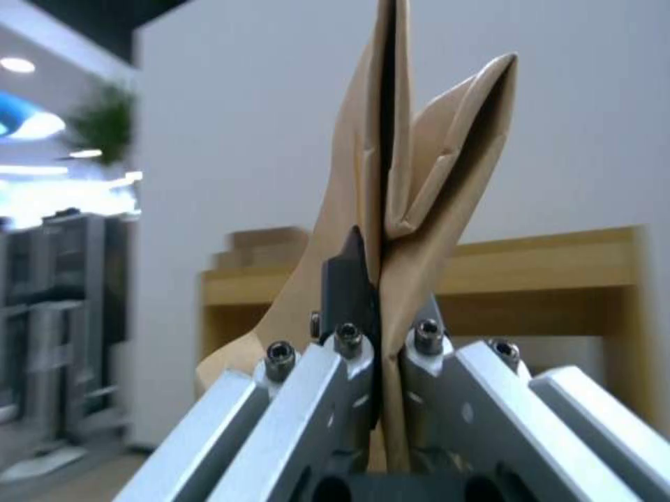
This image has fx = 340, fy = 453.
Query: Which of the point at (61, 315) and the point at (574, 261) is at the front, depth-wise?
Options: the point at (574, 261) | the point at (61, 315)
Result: the point at (574, 261)
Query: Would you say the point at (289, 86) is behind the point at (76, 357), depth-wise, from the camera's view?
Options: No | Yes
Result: No
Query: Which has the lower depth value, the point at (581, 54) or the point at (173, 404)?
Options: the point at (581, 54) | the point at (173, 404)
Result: the point at (581, 54)
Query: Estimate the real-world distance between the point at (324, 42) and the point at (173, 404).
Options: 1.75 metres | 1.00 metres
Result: 1.75 metres
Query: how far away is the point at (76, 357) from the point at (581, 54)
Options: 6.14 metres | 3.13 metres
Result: 3.13 metres
